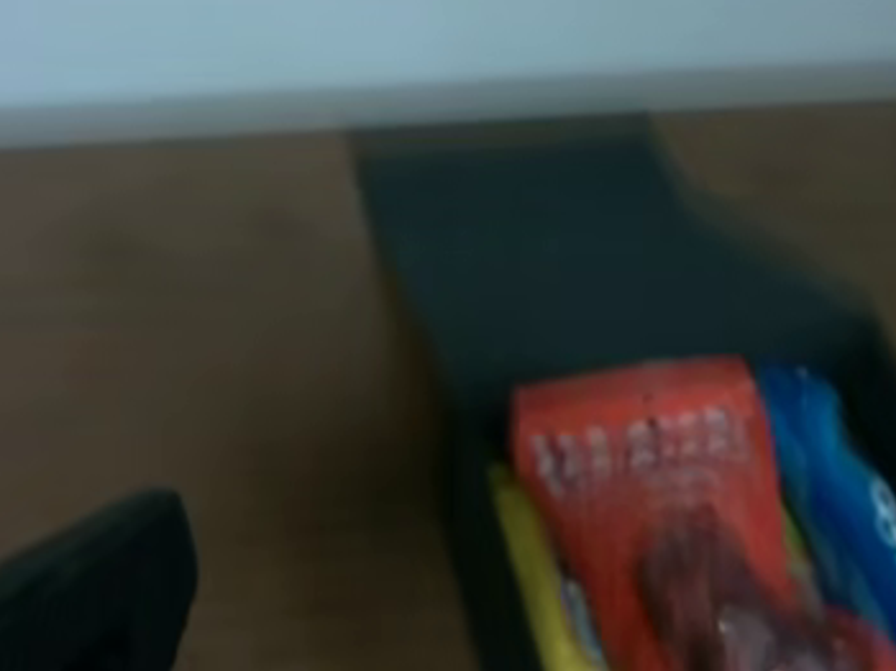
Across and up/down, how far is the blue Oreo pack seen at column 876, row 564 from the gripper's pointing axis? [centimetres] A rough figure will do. right: 12, then down: 19
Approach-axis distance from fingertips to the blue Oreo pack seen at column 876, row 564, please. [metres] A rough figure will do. 0.17
